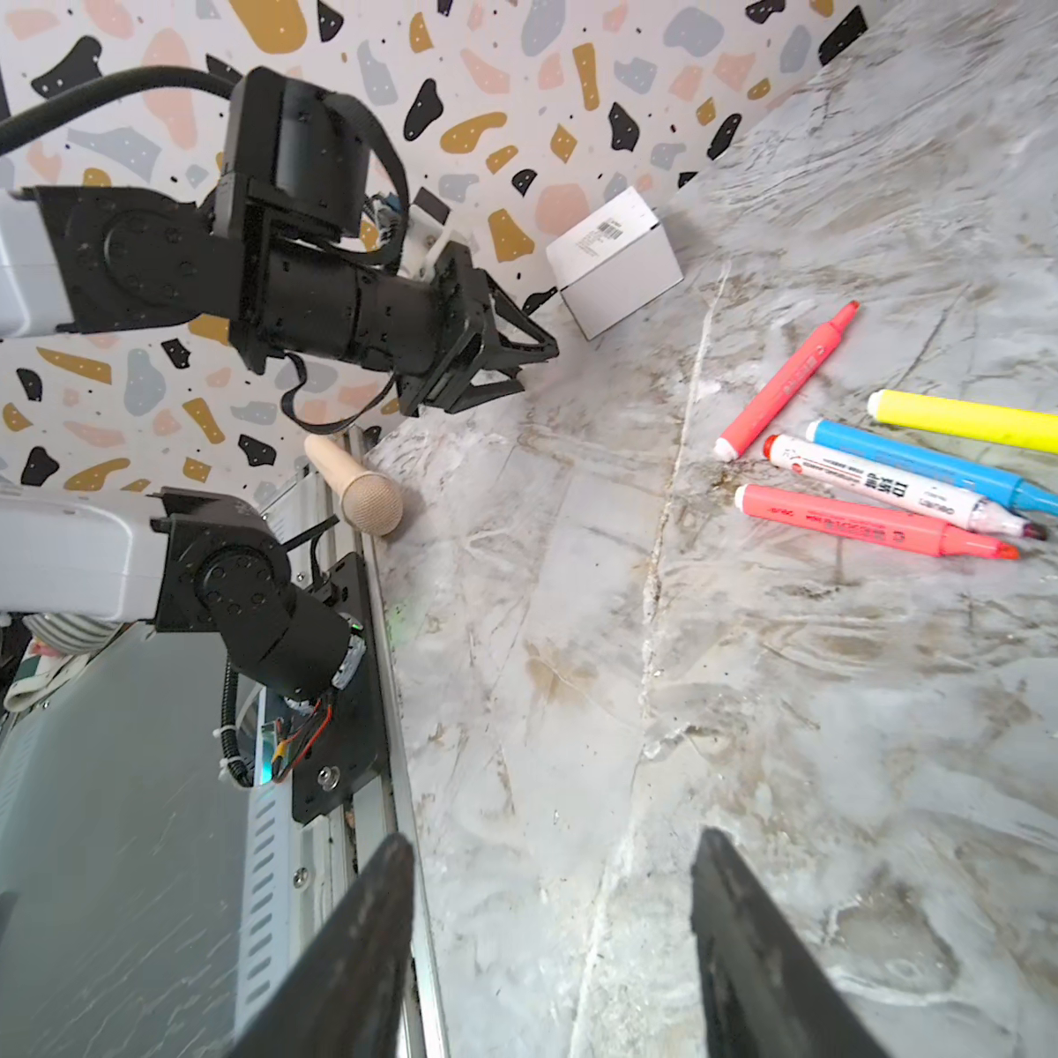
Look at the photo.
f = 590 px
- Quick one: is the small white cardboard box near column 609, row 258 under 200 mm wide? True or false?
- True.
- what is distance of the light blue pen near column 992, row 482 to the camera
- 251 mm.
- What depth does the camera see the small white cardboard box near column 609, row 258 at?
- 467 mm.
